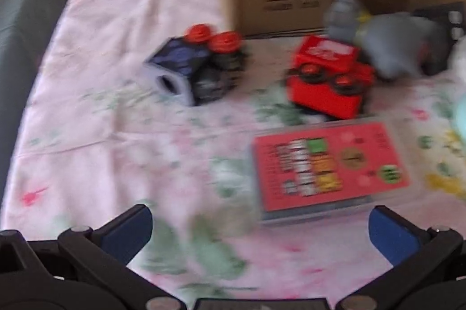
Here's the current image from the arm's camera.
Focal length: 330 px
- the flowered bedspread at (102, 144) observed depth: 0.187 meters
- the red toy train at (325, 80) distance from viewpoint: 0.185 meters
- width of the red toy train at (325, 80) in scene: 0.047 meters
